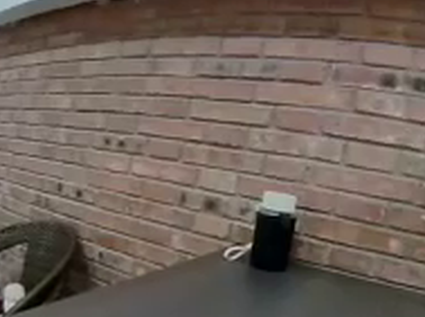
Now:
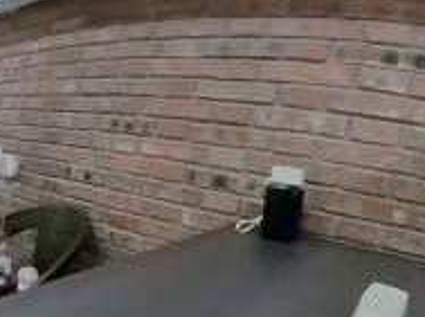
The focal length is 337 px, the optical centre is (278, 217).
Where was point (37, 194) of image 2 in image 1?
[29, 209]
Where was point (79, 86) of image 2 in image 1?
[75, 102]
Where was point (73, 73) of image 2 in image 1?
[68, 88]
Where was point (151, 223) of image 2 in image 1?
[141, 245]
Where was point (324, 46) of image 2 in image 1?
[321, 67]
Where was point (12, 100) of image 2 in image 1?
[9, 112]
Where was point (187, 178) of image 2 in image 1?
[178, 200]
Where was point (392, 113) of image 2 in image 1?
[390, 138]
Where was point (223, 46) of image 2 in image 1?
[218, 65]
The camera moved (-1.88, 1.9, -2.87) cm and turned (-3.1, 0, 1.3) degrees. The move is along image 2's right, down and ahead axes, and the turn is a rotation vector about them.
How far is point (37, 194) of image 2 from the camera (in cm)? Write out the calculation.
In image 1: (29, 209)
Lens distortion: too large to triangulate
Depth by eye ≈ 113.0 cm
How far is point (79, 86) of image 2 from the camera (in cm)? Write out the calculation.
In image 1: (75, 102)
Lens distortion: too large to triangulate
Depth by eye ≈ 101.1 cm
